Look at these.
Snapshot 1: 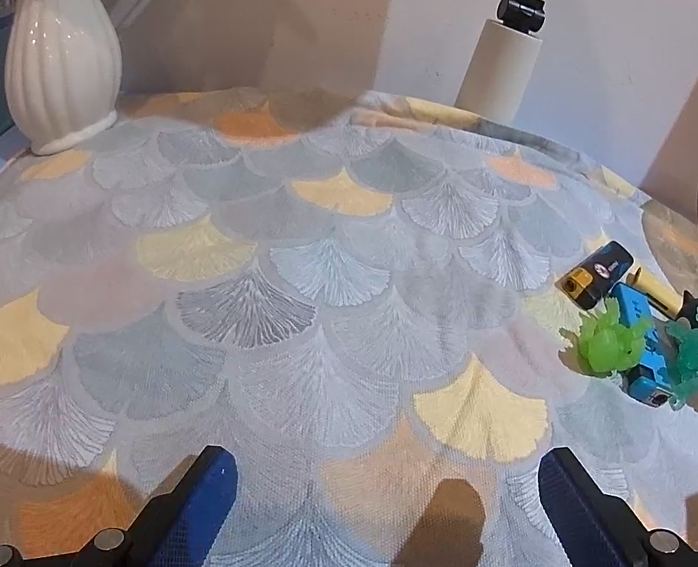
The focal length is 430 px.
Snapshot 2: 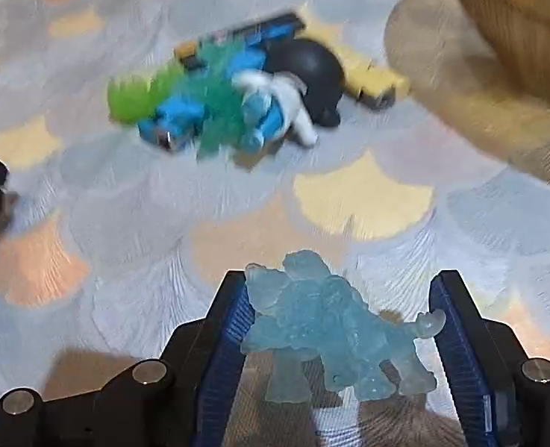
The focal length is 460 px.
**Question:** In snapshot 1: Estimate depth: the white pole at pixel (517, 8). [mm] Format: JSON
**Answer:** {"estimate_mm": 251}

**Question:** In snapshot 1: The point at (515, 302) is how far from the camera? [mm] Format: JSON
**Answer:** {"estimate_mm": 200}

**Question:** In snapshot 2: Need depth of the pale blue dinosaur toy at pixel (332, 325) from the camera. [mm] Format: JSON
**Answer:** {"estimate_mm": 114}

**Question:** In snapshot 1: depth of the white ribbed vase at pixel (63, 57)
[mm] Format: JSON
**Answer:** {"estimate_mm": 207}

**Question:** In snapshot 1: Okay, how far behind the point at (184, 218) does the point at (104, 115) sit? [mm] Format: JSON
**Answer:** {"estimate_mm": 64}

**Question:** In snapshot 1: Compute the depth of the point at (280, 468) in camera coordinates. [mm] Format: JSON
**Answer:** {"estimate_mm": 121}

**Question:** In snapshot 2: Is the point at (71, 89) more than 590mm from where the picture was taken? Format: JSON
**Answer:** {"estimate": false}

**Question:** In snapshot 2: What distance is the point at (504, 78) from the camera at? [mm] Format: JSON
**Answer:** {"estimate_mm": 223}

